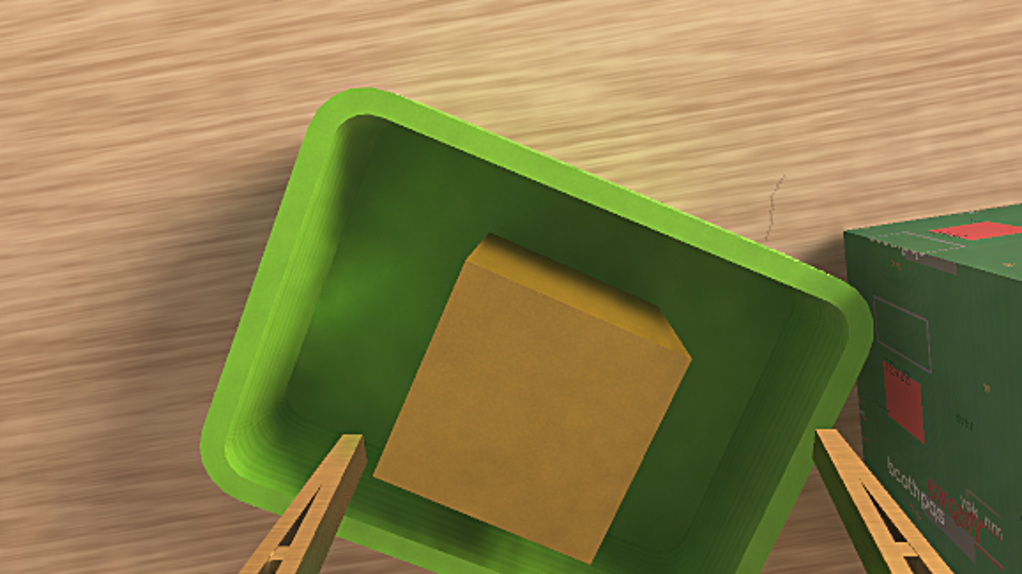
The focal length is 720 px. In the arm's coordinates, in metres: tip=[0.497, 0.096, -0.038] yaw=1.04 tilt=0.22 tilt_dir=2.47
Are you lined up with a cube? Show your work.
Cube: at (534, 400)
Going straight down, the gripper lands at: (581, 382)
Gap right in the image ~ -0.010 m
Gap up in the image ~ -0.004 m
Image right, in the arm's axes = (cos(yaw), sin(yaw)) = (cos(1.04), sin(1.04)) = (0.506, 0.862)
Image up, in the arm's axes = (-sin(yaw), cos(yaw)) = (-0.862, 0.506)
Move = gap right * image right + gap up * image up = -0.010 * (0.506, 0.862) + (-0.004) * (-0.862, 0.506) = (-0.002, -0.011) m
Target = tip + move = (0.497, 0.096) + (-0.002, -0.011) = (0.495, 0.085) m
Distance to move = sqrt((-0.002)**2 + (-0.011)**2) = 0.011 m
Lined up (within 0.02 m)? 0.011 < 0.02, so yes
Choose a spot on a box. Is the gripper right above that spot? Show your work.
Box: at (1012, 415)
Going straight down, the gripper lands at: (581, 382)
Gap right in the image ~ 0.087 m
Gap up in the image ~ -0.001 m
Image right, in the arm's axes = (cos(yaw), sin(yaw)) = (cos(1.04), sin(1.04)) = (0.506, 0.862)
Image up, in the arm's axes = (-sin(yaw), cos(yaw)) = (-0.862, 0.506)
Move = gap right * image right + gap up * image up = 0.087 * (0.506, 0.862) + (-0.001) * (-0.862, 0.506) = (0.045, 0.074) m
Target = tip + move = (0.497, 0.096) + (0.045, 0.074) = (0.542, 0.170) m
Distance to move = sqrt(0.045**2 + 0.074**2) = 0.087 m
Lined up (within 0.02 m)? 0.087 >= 0.02, so no
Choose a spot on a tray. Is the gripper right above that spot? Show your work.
Tray: at (386, 297)
Going straight down, the gripper lands at: (581, 382)
Gap right in the image ~ -0.058 m
Gap up in the image ~ 0.010 m
Image right, in the arm's axes = (cos(yaw), sin(yaw)) = (cos(1.04), sin(1.04)) = (0.506, 0.862)
Image up, in the arm's axes = (-sin(yaw), cos(yaw)) = (-0.862, 0.506)
Move = gap right * image right + gap up * image up = -0.058 * (0.506, 0.862) + 0.010 * (-0.862, 0.506) = (-0.038, -0.045) m
Target = tip + move = (0.497, 0.096) + (-0.038, -0.045) = (0.459, 0.051) m
Distance to move = sqrt((-0.038)**2 + (-0.045)**2) = 0.059 m
Lined up (within 0.02 m)? 0.059 >= 0.02, so no
